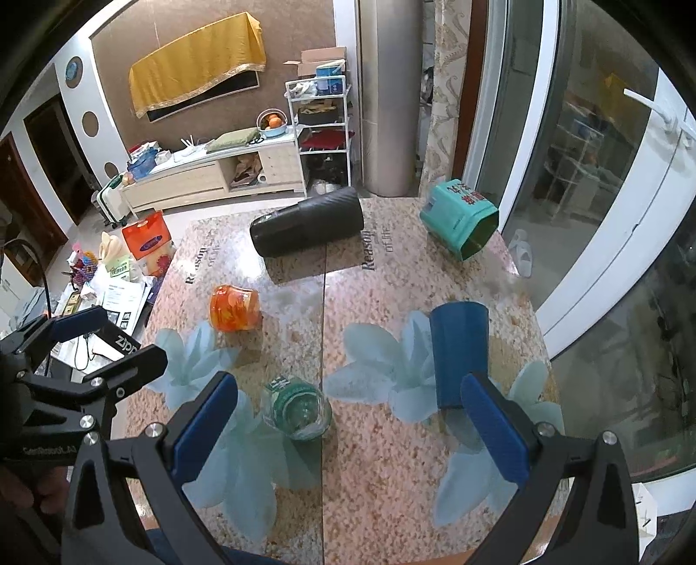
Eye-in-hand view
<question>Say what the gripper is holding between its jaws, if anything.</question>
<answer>The gripper is not holding anything between its open jaws.</answer>
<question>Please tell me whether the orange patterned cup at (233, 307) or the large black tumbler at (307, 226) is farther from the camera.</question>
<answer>the large black tumbler</answer>
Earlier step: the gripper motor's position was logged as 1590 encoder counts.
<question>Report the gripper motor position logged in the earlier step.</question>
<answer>The logged gripper motor position was 1590 encoder counts.</answer>
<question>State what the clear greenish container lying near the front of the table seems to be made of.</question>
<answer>It seems to be made of clear glass or transparent plastic.</answer>
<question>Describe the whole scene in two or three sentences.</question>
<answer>A speckled table with pale blue flower designs holds several cup-like containers in black, orange, blue, green and clear. Dark gripper jaws reach in from the bottom of the view. Behind the table is a room with a white shelf rack, a low cabinet, a yellow cloth on the wall and glass doors on the right.</answer>
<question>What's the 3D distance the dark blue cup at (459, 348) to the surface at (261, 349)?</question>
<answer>about 252 mm</answer>
